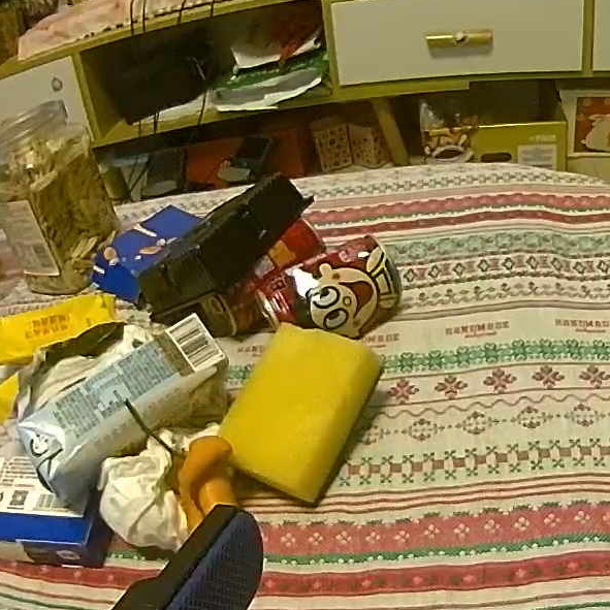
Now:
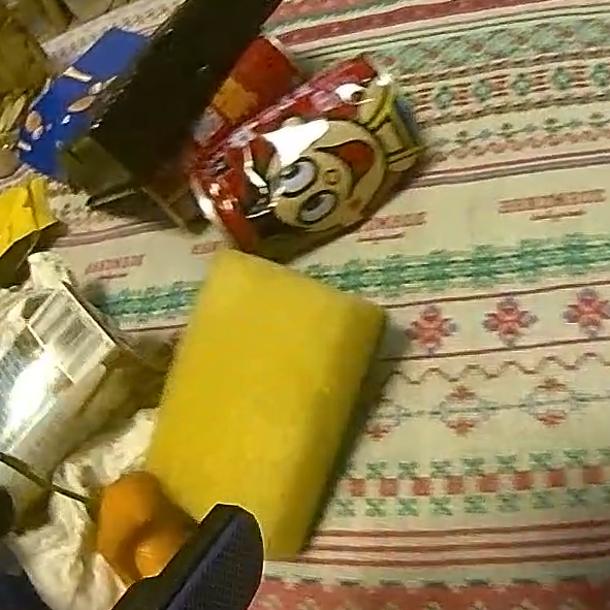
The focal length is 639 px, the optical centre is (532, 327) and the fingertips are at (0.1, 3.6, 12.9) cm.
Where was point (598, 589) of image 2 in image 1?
[507, 516]
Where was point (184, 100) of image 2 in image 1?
[250, 249]
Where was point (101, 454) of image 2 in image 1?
[181, 436]
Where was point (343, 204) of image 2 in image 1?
[350, 321]
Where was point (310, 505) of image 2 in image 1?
[324, 477]
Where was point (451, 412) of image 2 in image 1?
[415, 430]
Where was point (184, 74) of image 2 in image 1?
[250, 233]
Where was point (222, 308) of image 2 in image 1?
[284, 353]
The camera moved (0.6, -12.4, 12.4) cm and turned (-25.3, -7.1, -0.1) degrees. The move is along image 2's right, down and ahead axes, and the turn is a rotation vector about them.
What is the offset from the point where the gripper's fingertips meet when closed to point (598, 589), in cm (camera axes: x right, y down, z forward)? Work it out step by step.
Match in image 1: (507, 516)
Lens distortion: large, but it has little effect on this depth
With the camera's turn undone = (507, 516) rotated by (25.3, 7.1, 0.1) degrees = (587, 228)
Parallax in y = 228 - 589 = -361 px
Pixels from centre = 228 - 327 = -99 px
Depth = (focal length * move down - pixels from centre * move ahead) / parallax = (639 * (-12.4) - (-99) * 12.4) / (-361) = (-7923.6 - (-1227.6)) / (-361) = -6696 / (-361) = 18.5 cm
Right of the camera: about 2.0 cm
Down from the camera: about 8.1 cm
Offset = (right, down, depth) - fingertips = (2.0, 8.1, 18.5) - (0.1, 3.6, 12.9) = (1.9, 4.5, 5.6) cm
If I closed now, would that point be between the fingertips? no
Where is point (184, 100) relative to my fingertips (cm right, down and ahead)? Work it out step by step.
Match in image 1: (250, 249)
Lens distortion: too large to triangulate
Depth: about 22.0 cm
Right of the camera: about -14.2 cm
Down from the camera: about -9.2 cm
Offset = (right, down, depth) - fingertips = (-14.2, -9.2, 22.0) - (0.1, 3.6, 12.9) = (-14.3, -12.8, 9.1) cm
If I closed now, would that point be between the fingertips? no
